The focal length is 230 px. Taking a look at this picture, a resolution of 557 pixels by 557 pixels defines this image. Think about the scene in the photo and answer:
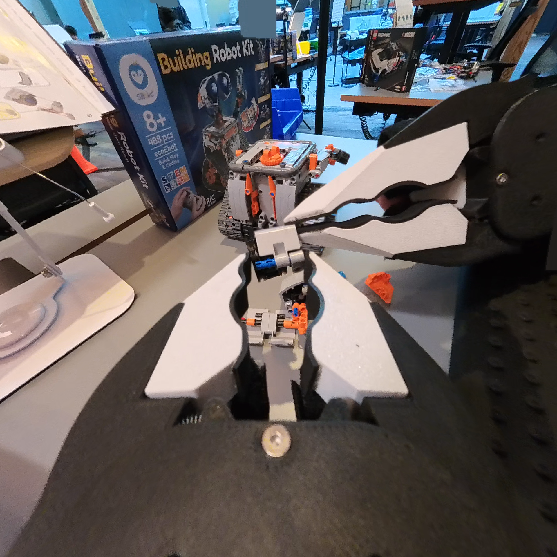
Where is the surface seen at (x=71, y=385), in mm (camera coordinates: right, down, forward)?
(-202, 104, 228)

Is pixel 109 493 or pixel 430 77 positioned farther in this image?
pixel 430 77

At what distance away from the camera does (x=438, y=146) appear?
120 mm

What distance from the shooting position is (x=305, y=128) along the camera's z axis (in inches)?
118.76

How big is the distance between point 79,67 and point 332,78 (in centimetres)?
563.4

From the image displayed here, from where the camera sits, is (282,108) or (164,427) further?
(282,108)

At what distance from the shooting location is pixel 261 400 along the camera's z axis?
0.206 m

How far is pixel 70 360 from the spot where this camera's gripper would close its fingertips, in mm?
259

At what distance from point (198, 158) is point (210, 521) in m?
0.421

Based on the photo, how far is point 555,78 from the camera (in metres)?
0.116

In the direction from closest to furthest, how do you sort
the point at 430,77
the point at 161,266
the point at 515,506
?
the point at 515,506 < the point at 161,266 < the point at 430,77

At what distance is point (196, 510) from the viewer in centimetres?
4.0

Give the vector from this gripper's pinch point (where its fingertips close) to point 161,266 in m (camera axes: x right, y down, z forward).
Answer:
(-0.169, -0.001, 0.184)

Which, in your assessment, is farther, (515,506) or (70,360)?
(70,360)

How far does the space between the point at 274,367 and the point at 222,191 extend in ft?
1.150

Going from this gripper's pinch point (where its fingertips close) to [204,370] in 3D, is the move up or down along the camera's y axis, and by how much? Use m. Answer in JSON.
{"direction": "down", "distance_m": 0.042}

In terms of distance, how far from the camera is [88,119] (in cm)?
23.1

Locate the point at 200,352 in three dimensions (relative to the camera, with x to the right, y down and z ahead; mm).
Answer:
(-24, 23, 73)

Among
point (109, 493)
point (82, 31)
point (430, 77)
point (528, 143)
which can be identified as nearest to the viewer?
point (109, 493)

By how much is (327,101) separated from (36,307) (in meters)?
4.676

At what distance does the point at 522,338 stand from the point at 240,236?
12.88 inches

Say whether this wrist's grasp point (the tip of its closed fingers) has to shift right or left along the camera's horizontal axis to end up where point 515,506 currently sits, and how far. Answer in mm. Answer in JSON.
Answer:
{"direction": "right", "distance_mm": 141}

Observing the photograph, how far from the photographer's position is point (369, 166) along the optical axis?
12.3cm

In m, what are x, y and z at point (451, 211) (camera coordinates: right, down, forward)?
(0.096, -0.037, 0.129)

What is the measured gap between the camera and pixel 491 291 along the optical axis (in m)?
0.244

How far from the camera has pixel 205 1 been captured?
16.239 feet

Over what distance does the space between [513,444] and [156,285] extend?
372 mm
